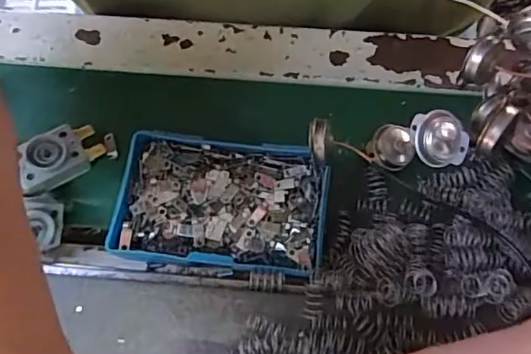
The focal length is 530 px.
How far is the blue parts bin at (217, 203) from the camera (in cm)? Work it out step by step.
Edges: (117, 194), (326, 216)
Actual span ≈ 12.2 cm
Apparent span = √((326 - 117)² + (216 - 194)²) = 210 px
Distance = focal length × actual span / apparent span = 530 × 12.2 / 210 = 30.8 cm
